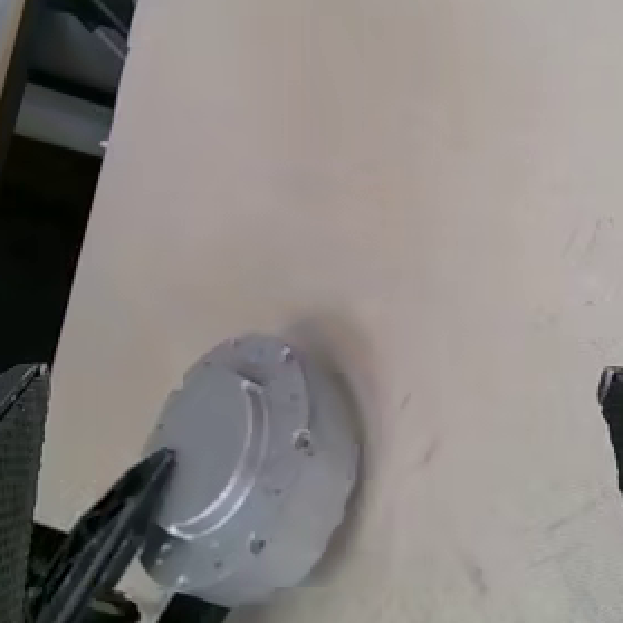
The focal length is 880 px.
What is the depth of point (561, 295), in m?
0.214
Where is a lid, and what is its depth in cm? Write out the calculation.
Position in the image: (244, 454)
Opposite edges: (201, 600), (296, 347)
Size in the image = sqrt((296 - 201)^2 + (600 - 347)^2) = 270 px
True size: about 8.5 cm
Distance from the camera = focal length * true size / size in the image = 880 * 8.5 / 270 = 27.7 cm
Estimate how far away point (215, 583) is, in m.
0.271
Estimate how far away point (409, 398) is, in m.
0.255
